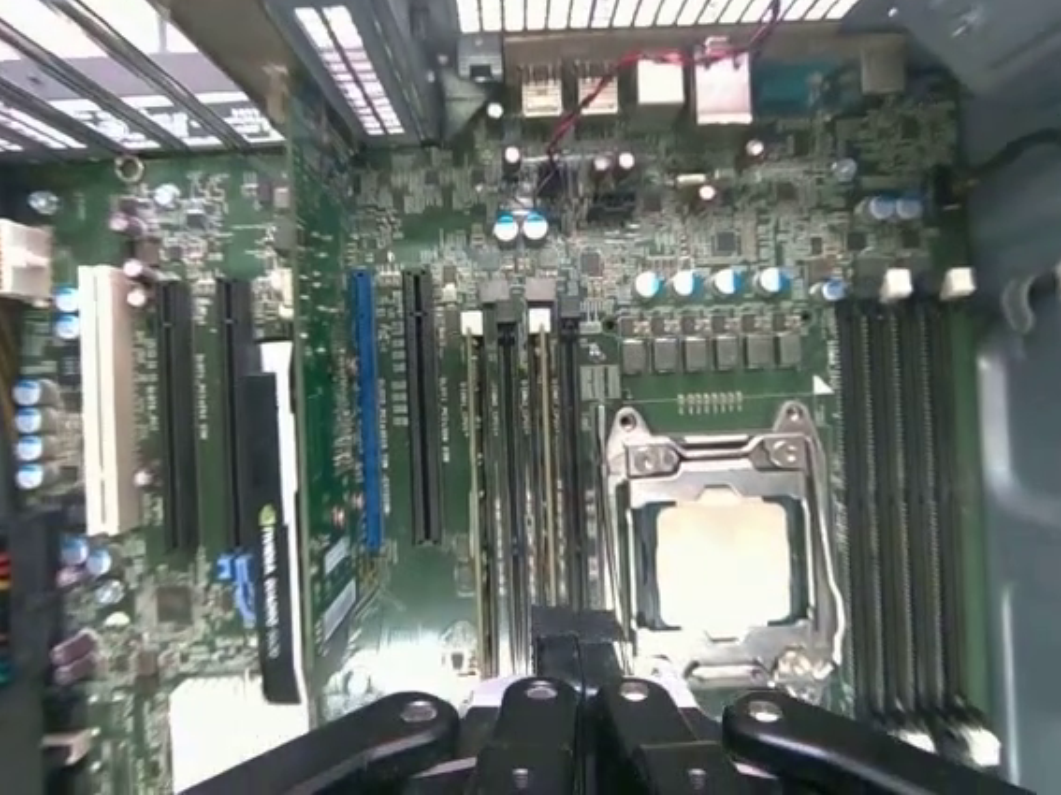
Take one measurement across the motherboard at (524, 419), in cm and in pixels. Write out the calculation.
Actual size ≈ 31.5 cm
Edge pixels: (21, 458), (971, 386)
Size in pixels = √((971 - 21)² + (458 - 386)²) = 953 px
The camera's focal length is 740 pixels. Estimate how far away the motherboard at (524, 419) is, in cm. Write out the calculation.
Depth = focal length · actual size / size in pixels = 740 · 31.5 / 953 = 24.5 cm
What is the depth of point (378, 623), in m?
0.25
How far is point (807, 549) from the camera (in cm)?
24.1
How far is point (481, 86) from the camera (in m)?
0.24
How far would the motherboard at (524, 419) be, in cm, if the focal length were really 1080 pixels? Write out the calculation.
Depth = focal length · actual size / size in pixels = 1080 · 31.5 / 953 = 35.7 cm
